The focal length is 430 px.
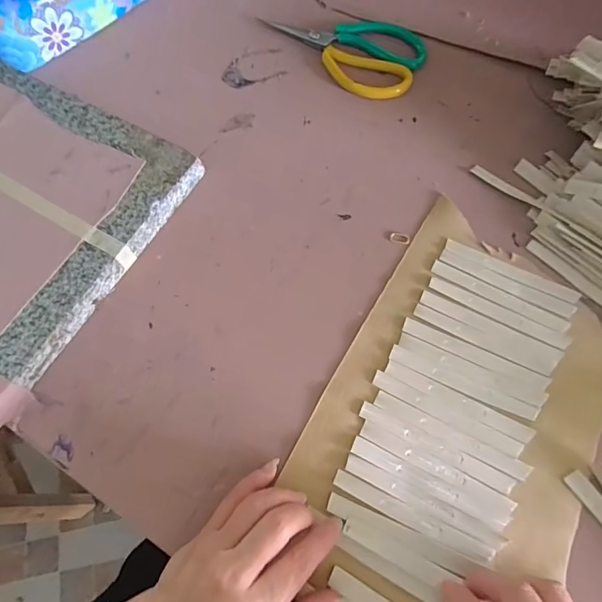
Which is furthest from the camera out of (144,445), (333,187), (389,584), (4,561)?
(4,561)

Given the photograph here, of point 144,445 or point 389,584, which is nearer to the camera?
point 389,584

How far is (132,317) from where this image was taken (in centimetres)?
37.0

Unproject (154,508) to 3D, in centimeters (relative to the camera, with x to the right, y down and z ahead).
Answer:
(-10.7, 15.2, 31.6)

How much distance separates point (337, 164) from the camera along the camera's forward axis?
0.43 m

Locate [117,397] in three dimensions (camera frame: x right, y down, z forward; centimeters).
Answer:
(-14.5, 7.7, 34.3)

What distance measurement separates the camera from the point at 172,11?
20.62 inches

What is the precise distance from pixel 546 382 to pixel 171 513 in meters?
0.30

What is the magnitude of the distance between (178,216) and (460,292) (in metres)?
0.27

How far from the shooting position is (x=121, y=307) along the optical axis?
0.37 metres

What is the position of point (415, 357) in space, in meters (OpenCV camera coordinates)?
(0.092, 0.046, 0.350)

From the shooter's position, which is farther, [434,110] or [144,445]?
[434,110]

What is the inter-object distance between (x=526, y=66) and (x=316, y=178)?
0.866 feet

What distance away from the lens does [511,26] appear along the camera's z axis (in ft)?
1.60

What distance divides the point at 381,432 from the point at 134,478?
0.19 m

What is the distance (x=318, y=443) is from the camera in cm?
32.7

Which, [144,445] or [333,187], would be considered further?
[333,187]

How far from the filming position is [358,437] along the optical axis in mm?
327

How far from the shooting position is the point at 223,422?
1.112ft

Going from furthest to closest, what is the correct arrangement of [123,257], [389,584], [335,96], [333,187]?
1. [335,96]
2. [333,187]
3. [123,257]
4. [389,584]

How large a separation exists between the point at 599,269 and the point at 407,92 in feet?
0.83

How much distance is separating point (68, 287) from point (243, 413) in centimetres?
17.8

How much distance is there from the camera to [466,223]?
395 millimetres
